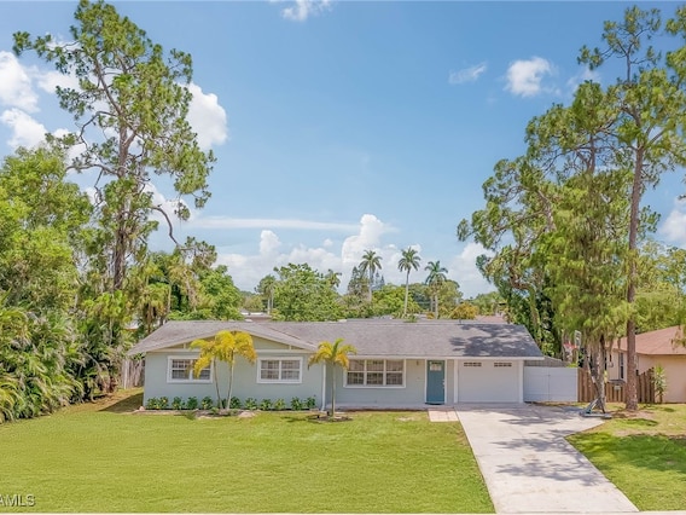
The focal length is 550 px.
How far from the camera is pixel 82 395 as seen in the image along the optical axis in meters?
23.1

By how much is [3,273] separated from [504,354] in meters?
19.5

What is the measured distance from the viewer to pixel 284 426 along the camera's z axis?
17.6 m

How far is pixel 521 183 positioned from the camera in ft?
81.2

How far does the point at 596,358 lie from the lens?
19.8 meters

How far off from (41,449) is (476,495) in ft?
36.2

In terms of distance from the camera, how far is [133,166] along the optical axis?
2602cm

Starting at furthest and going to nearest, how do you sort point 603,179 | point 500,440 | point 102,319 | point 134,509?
1. point 102,319
2. point 603,179
3. point 500,440
4. point 134,509

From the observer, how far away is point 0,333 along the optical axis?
18555 mm

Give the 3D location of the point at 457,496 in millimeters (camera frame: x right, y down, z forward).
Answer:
(2156, 4508, 10449)

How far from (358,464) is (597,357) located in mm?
11271

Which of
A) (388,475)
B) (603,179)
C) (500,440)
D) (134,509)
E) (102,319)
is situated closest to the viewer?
(134,509)

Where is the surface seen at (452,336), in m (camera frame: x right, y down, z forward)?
(4.66, 3.37, 23.56)

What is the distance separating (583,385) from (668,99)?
11.6m

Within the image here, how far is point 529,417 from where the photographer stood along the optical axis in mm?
18916

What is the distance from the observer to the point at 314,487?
1091 cm

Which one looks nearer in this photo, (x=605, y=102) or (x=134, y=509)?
(x=134, y=509)

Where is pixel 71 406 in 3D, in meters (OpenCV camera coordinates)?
(-10.93, 6.01, 22.15)

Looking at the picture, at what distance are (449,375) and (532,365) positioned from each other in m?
4.11

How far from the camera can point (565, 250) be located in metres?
19.4

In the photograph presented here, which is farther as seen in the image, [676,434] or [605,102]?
[605,102]

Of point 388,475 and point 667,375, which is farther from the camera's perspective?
point 667,375

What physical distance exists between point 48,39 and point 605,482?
90.0 ft
